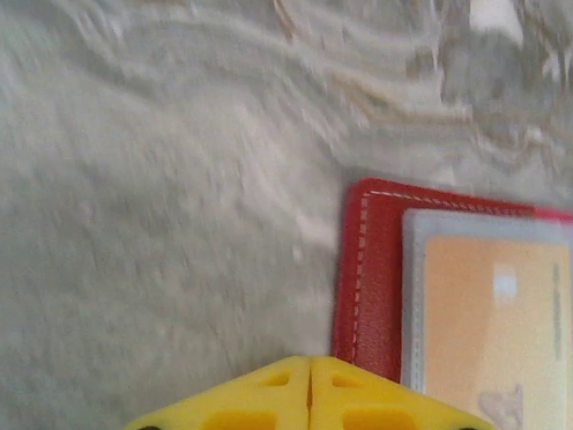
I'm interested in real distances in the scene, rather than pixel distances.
Prompt: What's the straight distance from the point at (370, 399) over to the point at (238, 8)? Tell me briefly.
Response: Somewhere around 7.6 cm.

Prompt: Which is farther out, the point at (402, 91) or the point at (370, 399)? Answer in a sentence.
Response: I'd go with the point at (402, 91).

Prompt: How much distance separates the camera from the point at (352, 60)? Answer in a sentence.
Response: It's 10.2 cm away.

Prompt: Which is closer to the camera if you compare the point at (238, 8) and the point at (528, 81)? Answer in a sentence.
Response: The point at (238, 8) is closer.

Prompt: Depth reading at the point at (252, 161)? Tell me briefly.
Response: About 9.1 cm.

Prompt: Let me know the depth of the point at (22, 335). Tell me briefly.
Response: Close to 7.3 cm.

Prompt: So how far is the point at (402, 91) from the point at (528, 81)? Tell me briefly.
Response: Somewhere around 4.8 cm.

